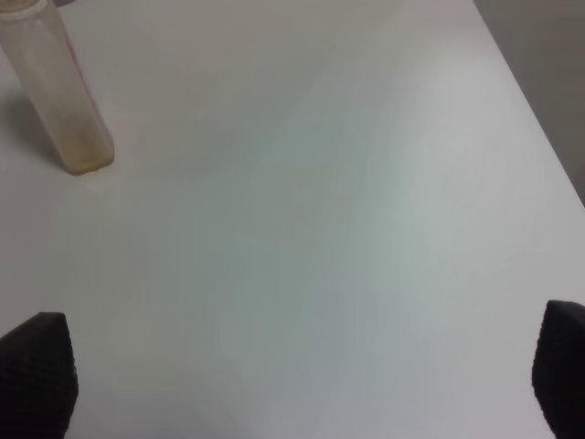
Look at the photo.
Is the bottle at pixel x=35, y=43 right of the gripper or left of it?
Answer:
left
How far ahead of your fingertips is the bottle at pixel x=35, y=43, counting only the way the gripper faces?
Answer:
28.3 cm
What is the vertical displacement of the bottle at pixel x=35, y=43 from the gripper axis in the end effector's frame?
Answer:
3.9 cm up
